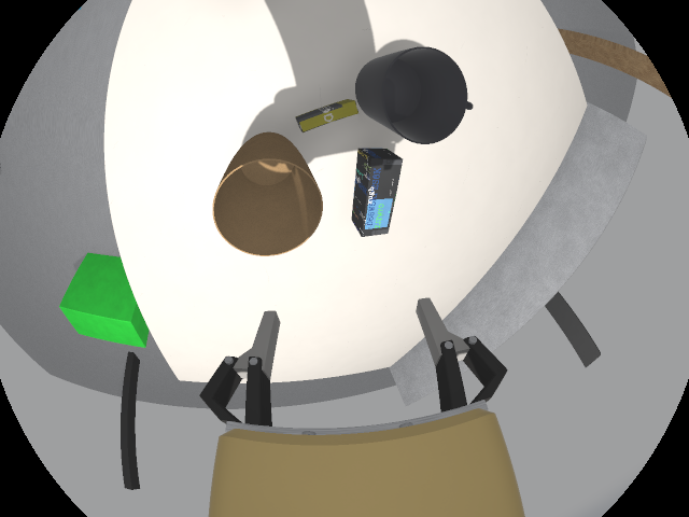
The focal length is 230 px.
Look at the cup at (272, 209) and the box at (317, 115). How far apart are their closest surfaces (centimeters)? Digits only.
1.5
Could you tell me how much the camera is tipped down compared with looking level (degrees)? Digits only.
44
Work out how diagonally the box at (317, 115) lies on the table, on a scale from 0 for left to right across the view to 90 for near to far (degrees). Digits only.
16
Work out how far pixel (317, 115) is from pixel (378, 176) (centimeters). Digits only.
9.8
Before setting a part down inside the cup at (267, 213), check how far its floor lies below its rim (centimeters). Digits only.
12.4
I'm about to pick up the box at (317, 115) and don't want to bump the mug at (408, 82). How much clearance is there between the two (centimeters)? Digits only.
0.9
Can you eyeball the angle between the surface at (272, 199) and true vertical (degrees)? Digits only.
4
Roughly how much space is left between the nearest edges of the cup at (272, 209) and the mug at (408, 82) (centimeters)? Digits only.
8.1
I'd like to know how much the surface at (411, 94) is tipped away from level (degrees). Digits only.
0
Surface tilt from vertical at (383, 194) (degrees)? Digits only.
90
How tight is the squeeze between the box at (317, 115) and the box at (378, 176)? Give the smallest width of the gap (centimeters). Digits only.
5.0
